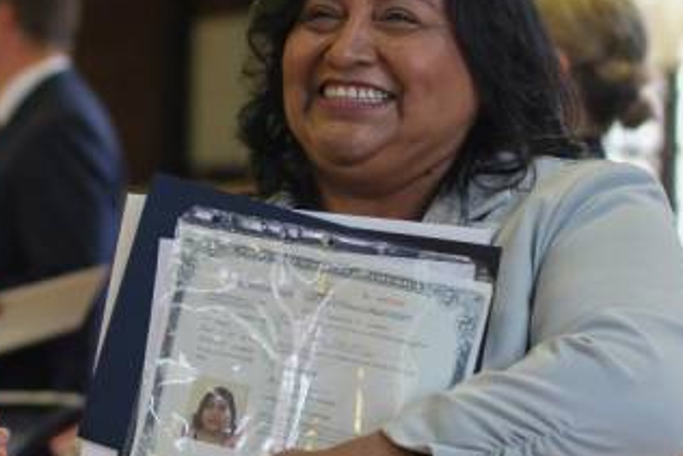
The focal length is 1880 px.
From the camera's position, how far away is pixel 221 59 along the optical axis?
11.4 meters

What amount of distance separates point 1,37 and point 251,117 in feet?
8.98

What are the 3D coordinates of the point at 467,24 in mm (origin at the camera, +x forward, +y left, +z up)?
(1716, -115, 185)

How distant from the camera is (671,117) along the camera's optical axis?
29.0 ft

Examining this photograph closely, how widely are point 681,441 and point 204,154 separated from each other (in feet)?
33.0

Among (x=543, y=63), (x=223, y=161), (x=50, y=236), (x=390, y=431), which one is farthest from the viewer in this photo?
(x=223, y=161)

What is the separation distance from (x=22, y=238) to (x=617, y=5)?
1787 millimetres

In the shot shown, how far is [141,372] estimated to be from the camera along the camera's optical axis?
1633 mm

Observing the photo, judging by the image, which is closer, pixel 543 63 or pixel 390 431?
pixel 390 431

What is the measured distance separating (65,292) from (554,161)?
2.13 metres

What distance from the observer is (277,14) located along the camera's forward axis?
1.82m

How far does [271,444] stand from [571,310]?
28 cm

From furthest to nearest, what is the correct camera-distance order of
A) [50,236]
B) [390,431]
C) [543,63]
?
[50,236], [543,63], [390,431]

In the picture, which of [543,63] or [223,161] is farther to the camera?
[223,161]

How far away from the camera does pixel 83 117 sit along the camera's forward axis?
4284mm

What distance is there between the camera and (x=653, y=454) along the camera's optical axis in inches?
58.6

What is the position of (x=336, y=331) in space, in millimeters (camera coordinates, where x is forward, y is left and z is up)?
(1608, 5, -89)

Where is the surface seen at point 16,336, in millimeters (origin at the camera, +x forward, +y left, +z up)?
(3791, 659, -219)

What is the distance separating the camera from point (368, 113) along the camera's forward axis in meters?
1.70

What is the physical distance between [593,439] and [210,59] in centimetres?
1013

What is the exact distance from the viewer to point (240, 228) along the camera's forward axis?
164cm

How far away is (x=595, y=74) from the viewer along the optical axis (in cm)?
279

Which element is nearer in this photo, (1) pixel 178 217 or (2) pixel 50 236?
(1) pixel 178 217
